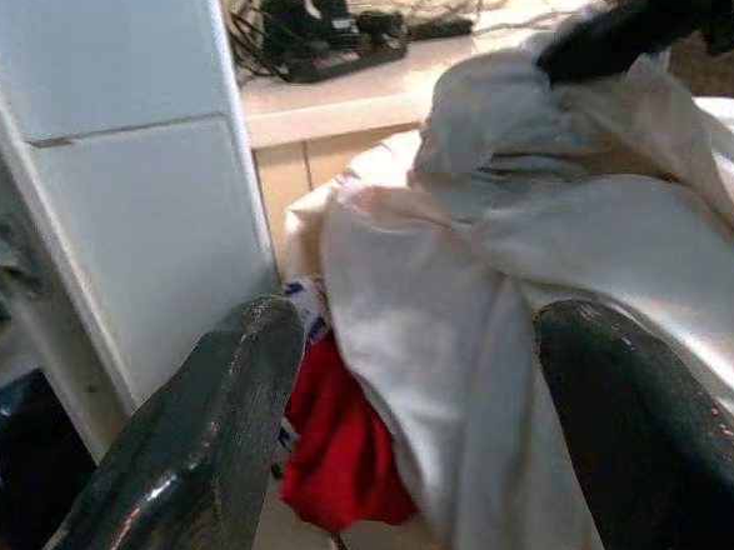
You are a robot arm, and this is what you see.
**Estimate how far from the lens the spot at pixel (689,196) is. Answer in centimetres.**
About 23.1 cm.

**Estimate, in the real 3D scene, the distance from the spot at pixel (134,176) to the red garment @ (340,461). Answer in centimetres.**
About 22.8 cm.

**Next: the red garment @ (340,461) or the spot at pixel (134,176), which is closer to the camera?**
The red garment @ (340,461).

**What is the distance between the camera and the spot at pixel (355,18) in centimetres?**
About 84.2 cm.

